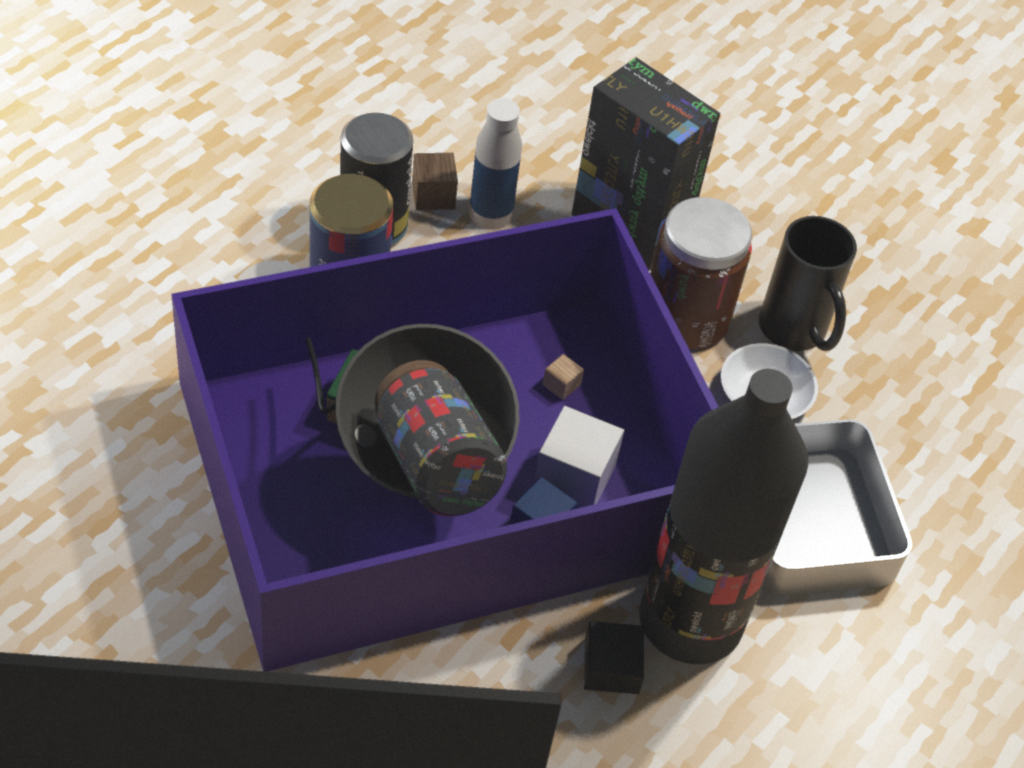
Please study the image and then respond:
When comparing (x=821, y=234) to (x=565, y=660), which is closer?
(x=565, y=660)

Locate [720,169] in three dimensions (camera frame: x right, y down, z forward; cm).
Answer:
(21.2, -21.8, 175.7)

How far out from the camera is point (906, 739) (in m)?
1.375

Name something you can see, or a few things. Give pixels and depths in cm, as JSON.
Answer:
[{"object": "cube", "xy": [579, 456], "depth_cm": 144.4}, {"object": "jar", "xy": [439, 439], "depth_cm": 130.7}]

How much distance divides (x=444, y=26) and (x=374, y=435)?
2.022 feet

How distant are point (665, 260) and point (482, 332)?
18.4 cm

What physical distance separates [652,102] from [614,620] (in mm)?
472

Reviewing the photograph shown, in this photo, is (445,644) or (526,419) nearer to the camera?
(445,644)

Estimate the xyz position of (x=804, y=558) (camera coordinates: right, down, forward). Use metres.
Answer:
(0.249, 0.148, 1.469)

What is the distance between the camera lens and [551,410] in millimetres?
1542

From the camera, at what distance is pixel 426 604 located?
136.1cm

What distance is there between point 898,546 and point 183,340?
623 mm

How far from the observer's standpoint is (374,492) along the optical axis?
147.0 centimetres

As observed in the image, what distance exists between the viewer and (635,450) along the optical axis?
1.523m

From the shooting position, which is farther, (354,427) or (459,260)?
(459,260)

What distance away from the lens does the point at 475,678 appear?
1372mm

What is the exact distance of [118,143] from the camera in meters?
1.700

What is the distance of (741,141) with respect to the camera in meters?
1.786
